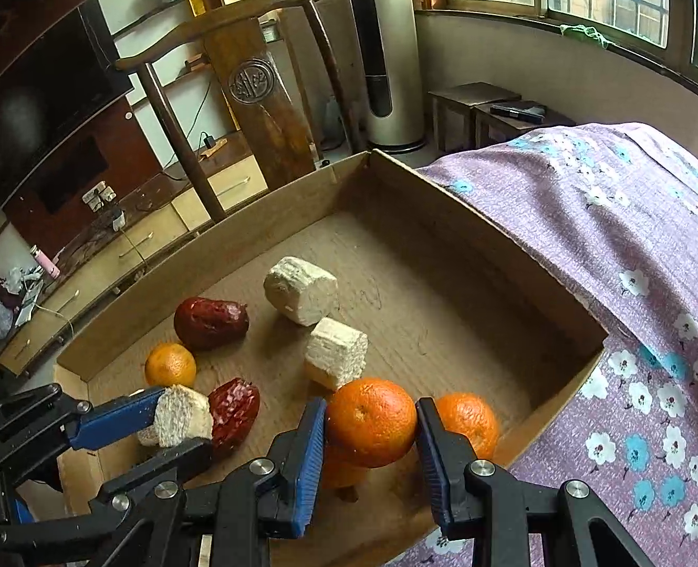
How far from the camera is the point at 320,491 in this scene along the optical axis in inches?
5.15

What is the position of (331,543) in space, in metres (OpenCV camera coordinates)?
(-0.011, 0.121, 0.115)

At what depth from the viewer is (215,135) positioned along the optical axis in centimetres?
166.9

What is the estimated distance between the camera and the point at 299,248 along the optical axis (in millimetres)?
228

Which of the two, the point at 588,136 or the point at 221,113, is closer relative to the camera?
the point at 588,136

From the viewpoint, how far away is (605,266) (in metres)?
0.180

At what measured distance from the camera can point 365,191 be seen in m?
0.242

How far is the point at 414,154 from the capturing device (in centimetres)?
175.2

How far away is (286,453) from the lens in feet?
0.270

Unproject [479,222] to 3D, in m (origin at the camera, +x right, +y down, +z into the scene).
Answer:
(0.073, -0.036, 0.171)

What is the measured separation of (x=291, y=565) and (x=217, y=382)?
11.1 centimetres

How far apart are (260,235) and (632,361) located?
26.4cm

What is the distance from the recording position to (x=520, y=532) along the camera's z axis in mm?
46

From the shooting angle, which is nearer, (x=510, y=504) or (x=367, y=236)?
(x=510, y=504)

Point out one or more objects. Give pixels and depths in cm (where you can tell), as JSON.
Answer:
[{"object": "shallow cardboard tray", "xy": [478, 212]}, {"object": "date", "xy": [211, 323], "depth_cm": 17.2}]

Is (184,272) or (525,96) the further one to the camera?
(525,96)

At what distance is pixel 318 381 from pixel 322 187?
141 millimetres

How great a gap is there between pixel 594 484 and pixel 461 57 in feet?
5.926
